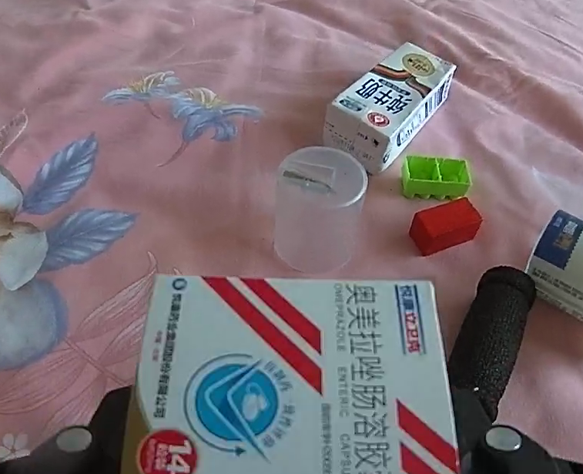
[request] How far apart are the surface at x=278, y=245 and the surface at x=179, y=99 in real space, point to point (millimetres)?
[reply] 165 millimetres
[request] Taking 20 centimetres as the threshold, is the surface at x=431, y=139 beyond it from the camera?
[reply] Yes
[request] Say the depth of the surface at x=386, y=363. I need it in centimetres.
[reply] 7.7 centimetres
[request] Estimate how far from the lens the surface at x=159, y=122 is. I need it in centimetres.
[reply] 33.9 centimetres
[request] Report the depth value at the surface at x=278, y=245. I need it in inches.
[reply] 10.6 inches
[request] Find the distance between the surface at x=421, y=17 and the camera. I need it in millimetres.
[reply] 458 millimetres
